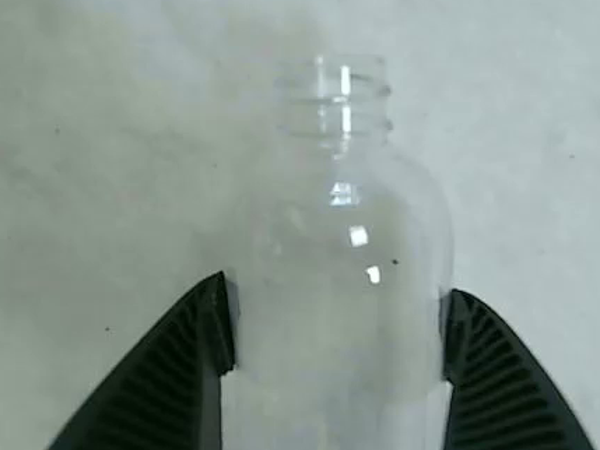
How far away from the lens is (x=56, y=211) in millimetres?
139

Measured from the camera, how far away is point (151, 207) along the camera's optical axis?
137 millimetres

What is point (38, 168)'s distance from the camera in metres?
0.137

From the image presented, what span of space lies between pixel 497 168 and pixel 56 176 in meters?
0.092

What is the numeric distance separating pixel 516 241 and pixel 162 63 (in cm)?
8.2

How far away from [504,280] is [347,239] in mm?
37

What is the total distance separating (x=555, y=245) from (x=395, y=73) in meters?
0.051

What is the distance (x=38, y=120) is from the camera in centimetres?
13.4

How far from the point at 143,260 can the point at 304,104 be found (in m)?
0.049

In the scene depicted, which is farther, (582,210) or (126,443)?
(582,210)

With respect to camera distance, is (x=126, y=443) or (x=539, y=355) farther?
(x=539, y=355)

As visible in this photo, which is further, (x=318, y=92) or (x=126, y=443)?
(x=318, y=92)

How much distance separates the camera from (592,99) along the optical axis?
126 millimetres

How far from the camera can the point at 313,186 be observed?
0.131 meters

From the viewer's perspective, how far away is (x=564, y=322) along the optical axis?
0.452 ft

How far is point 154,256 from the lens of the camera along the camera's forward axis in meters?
0.140

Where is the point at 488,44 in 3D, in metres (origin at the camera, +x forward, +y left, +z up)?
(0.124, -0.038, 0.036)

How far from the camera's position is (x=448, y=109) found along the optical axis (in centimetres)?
12.8

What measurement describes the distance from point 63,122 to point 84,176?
0.012m

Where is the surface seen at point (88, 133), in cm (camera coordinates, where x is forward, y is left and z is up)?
(13.4, 4.3, 1.9)

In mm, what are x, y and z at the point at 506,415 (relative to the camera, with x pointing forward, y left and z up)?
(94, -32, -29)
